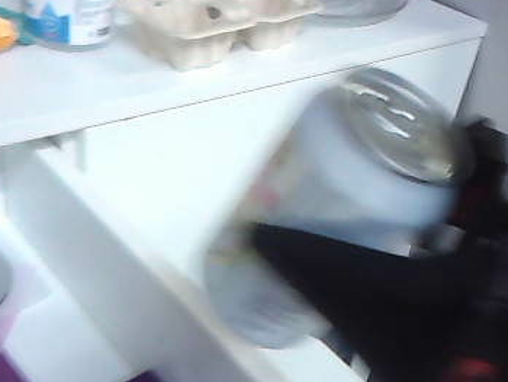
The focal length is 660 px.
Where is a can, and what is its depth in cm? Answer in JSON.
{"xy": [367, 169], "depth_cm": 22.0}
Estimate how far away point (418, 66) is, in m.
0.855
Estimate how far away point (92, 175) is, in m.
0.575
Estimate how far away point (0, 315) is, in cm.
54.3
